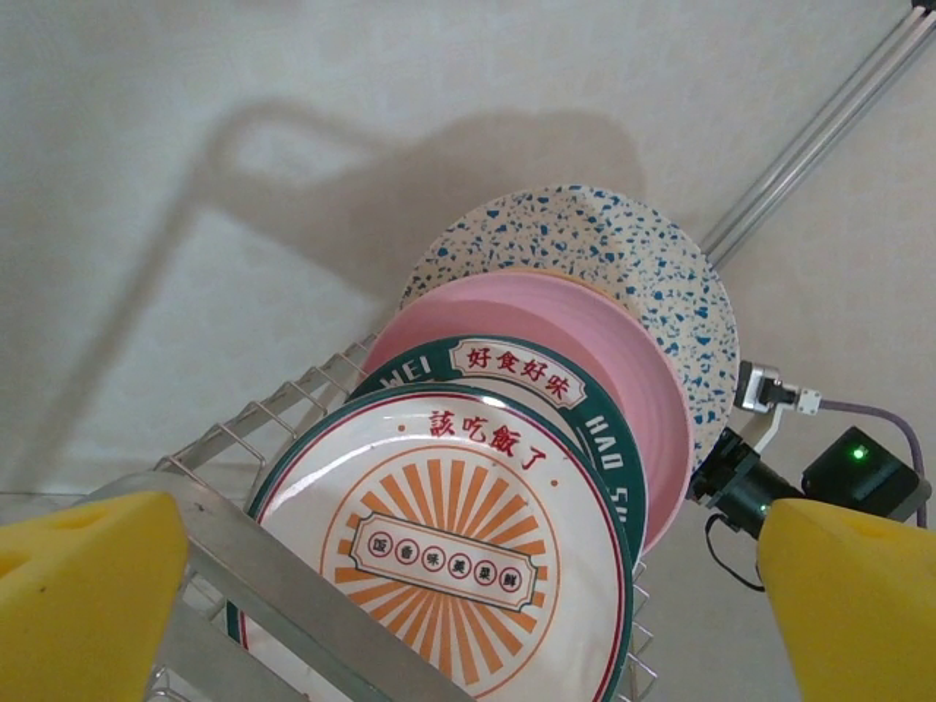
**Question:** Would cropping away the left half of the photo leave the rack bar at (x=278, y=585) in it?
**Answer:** no

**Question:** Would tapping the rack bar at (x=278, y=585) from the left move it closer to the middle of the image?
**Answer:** yes

